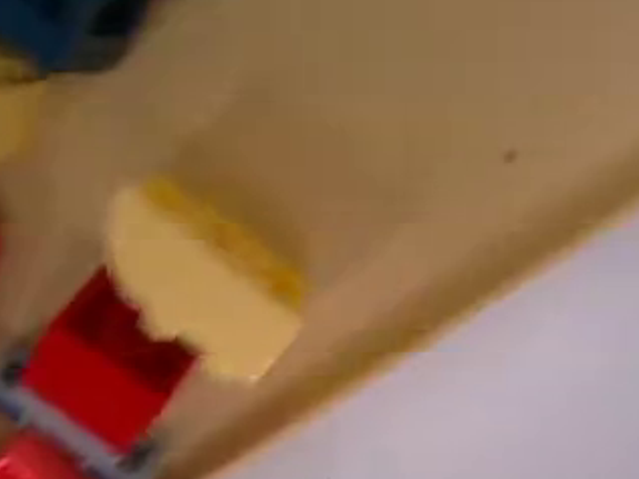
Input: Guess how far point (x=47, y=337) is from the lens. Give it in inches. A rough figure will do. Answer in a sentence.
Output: From the viewpoint of this photo, point (x=47, y=337) is 7in away.
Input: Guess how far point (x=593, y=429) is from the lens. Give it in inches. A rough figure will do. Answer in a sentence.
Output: From the viewpoint of this photo, point (x=593, y=429) is 8in away.
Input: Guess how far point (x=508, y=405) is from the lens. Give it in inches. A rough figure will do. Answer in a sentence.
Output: From the viewpoint of this photo, point (x=508, y=405) is 8in away.
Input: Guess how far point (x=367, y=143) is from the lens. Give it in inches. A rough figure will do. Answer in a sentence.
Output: From the viewpoint of this photo, point (x=367, y=143) is 7in away.
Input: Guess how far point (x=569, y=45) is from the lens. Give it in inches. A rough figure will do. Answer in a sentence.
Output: From the viewpoint of this photo, point (x=569, y=45) is 7in away.
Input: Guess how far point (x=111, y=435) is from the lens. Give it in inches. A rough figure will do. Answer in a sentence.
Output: From the viewpoint of this photo, point (x=111, y=435) is 7in away.
